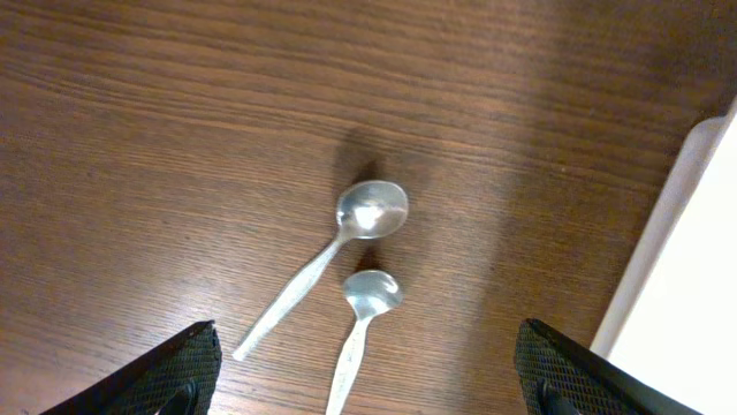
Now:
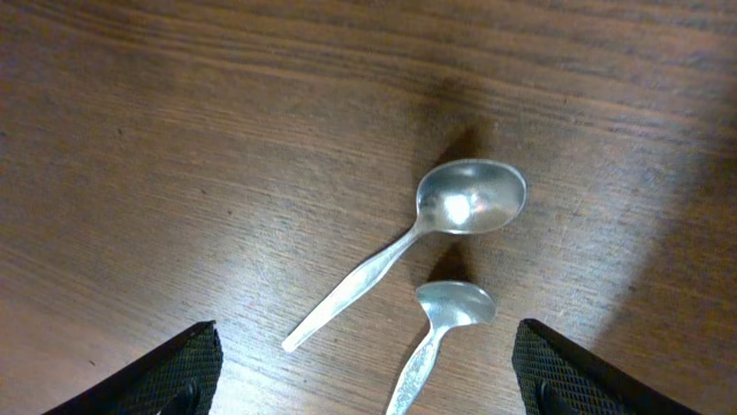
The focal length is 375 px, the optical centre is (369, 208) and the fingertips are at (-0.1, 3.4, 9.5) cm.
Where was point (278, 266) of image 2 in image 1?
[229, 281]
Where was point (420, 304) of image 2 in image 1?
[347, 299]
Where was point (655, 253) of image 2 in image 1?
[501, 240]
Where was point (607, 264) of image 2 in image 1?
[473, 252]
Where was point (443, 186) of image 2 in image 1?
[356, 202]
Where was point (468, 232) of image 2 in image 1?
[376, 236]
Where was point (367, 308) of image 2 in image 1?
[306, 309]
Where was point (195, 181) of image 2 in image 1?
[156, 213]
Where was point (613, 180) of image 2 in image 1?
[466, 192]
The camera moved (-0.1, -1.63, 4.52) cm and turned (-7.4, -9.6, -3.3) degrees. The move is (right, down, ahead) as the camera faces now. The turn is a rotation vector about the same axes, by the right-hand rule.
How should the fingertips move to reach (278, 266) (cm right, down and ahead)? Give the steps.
Same point in image 1: (229, 281)
Lens distortion: small
Corrected for the turn = (229, 281) rotated by (7.4, 9.6, 3.3) degrees = (296, 224)
Parallax in y = 224 - 266 = -42 px
Pixels from centre = 224 - 208 = 16 px
Depth = (focal length × move down - pixels from centre × move ahead) / parallax = (375 × (-1.63) - 16 × 4.52) / (-42) = (-611.25 - 72.32) / (-42) = -683.57 / (-42) = 16.3 cm
Right of the camera = (x - centre x) × depth / focal length = (278 - 369) × 16.3 / 375 = -4.0 cm
Down from the camera = (y - centre y) × depth / focal length = (266 - 208) × 16.3 / 375 = 2.5 cm
From the fingertips = (right, down, depth) - fingertips = (-4.0, 2.5, 16.3) - (-0.1, 3.4, 9.5) = (-3.9, -0.9, 6.8) cm
Would the fingertips close on that exact spot? no
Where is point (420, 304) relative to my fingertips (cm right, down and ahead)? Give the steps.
Same point in image 1: (347, 299)
Lens distortion: small
Corrected for the turn = (347, 299) rotated by (7.4, 9.6, 3.3) degrees = (406, 250)
Parallax in y = 250 - 304 = -54 px
Pixels from centre = 250 - 208 = 42 px
Depth = (focal length × move down - pixels from centre × move ahead) / parallax = (375 × (-1.63) - 42 × 4.52) / (-54) = (-611.25 - 189.84) / (-54) = -801.09 / (-54) = 14.8 cm
Right of the camera = (x - centre x) × depth / focal length = (420 - 369) × 14.8 / 375 = 2.0 cm
Down from the camera = (y - centre y) × depth / focal length = (304 - 208) × 14.8 / 375 = 3.8 cm
From the fingertips = (right, down, depth) - fingertips = (2.0, 3.8, 14.8) - (-0.1, 3.4, 9.5) = (2.1, 0.4, 5.3) cm
Would the fingertips close on that exact spot? no
